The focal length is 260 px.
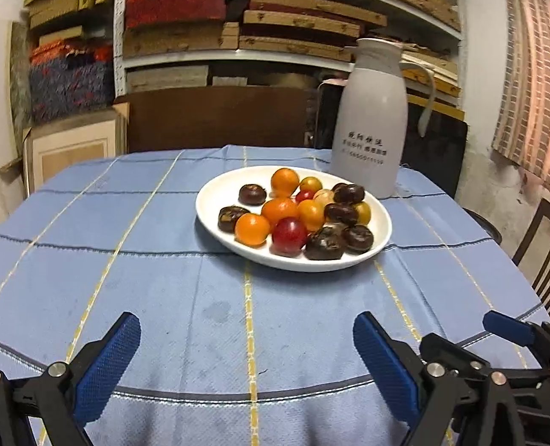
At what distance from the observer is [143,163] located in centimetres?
52.8

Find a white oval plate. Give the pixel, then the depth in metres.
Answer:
(207, 214), 0.308 metres

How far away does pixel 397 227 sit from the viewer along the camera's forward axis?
38.6 centimetres

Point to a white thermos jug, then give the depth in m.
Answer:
(370, 117), 0.403 m

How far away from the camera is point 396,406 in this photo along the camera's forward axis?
6.5cm

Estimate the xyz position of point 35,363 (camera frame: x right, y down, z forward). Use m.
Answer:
(-0.204, 0.119, 0.128)

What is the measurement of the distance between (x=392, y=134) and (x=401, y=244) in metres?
0.199

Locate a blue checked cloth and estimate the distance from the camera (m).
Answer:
(164,302), 0.218 m

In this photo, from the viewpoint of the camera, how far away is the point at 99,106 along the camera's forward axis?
1.006 metres

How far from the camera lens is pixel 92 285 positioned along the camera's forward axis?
0.220m

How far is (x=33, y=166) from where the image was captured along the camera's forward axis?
890mm

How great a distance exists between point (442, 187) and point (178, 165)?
1536mm

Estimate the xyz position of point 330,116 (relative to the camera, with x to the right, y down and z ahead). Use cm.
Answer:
(27.5, -50.7, 116.2)

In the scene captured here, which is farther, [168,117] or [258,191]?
[168,117]

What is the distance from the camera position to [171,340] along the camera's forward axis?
18.6 cm

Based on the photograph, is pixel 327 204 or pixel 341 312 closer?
pixel 341 312

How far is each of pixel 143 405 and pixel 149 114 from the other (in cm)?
118.2

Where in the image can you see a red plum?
(289, 234)

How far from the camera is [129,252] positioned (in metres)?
0.273

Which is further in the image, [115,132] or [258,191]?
[115,132]

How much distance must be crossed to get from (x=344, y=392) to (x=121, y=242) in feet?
0.964
